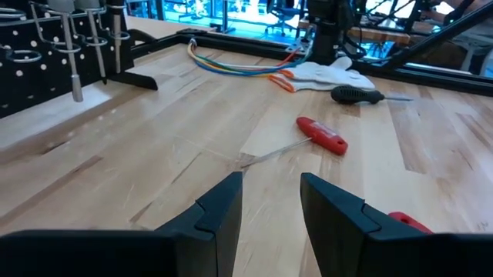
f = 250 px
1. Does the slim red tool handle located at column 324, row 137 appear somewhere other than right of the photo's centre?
No.
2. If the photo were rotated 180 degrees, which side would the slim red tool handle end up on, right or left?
Left.
